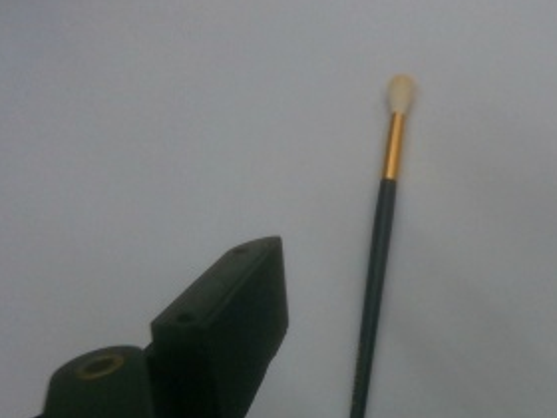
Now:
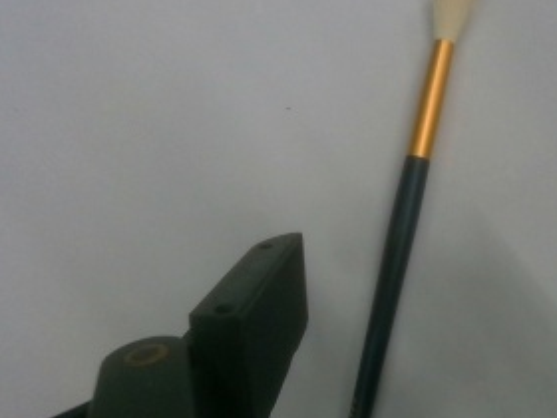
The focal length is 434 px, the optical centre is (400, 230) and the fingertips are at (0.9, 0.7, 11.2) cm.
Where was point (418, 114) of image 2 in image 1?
[386, 154]
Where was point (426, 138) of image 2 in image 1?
[393, 168]
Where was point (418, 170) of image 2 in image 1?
[388, 188]
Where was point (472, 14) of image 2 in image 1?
[414, 98]
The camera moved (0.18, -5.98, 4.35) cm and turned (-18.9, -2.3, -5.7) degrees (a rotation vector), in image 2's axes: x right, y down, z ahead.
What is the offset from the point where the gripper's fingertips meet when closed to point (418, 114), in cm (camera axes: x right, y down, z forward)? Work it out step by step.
Match in image 1: (386, 154)
Lens distortion: small
Corrected for the turn = (386, 154) rotated by (18.9, 2.3, 5.7) degrees = (419, -9)
Shift in y = -9 − 114 = -123 px
Pixels from centre = -9 − 230 = -239 px
Depth = (focal length × move down − pixels from centre × move ahead) / shift = (434 × (-5.98) − (-239) × 4.35) / (-123) = (-2595.32 − (-1039.65)) / (-123) = -1555.67 / (-123) = 12.6 cm
Right of the camera = (x − centre x) × depth / focal length = (418 − 400) × 12.6 / 434 = 0.5 cm
Down from the camera = (y − centre y) × depth / focal length = (114 − 230) × 12.6 / 434 = -3.4 cm
Offset = (right, down, depth) − fingertips = (0.5, -3.4, 12.6) − (0.9, 0.7, 11.2) = (-0.4, -4.1, 1.4) cm
Is that point where the fingertips would close? no
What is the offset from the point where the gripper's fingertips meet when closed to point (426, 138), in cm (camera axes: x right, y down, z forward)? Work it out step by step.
Match in image 1: (393, 168)
Lens distortion: small
Corrected for the turn = (393, 168) rotated by (18.9, 2.3, 5.7) degrees = (425, 9)
Shift in y = 9 − 138 = -129 px
Pixels from centre = 9 − 230 = -221 px
Depth = (focal length × move down − pixels from centre × move ahead) / shift = (434 × (-5.98) − (-221) × 4.35) / (-129) = (-2595.32 − (-961.35)) / (-129) = -1633.97 / (-129) = 12.7 cm
Right of the camera = (x − centre x) × depth / focal length = (426 − 400) × 12.7 / 434 = 0.8 cm
Down from the camera = (y − centre y) × depth / focal length = (138 − 230) × 12.7 / 434 = -2.7 cm
Offset = (right, down, depth) − fingertips = (0.8, -2.7, 12.7) − (0.9, 0.7, 11.2) = (-0.1, -3.4, 1.5) cm
Is that point where the fingertips would close? no
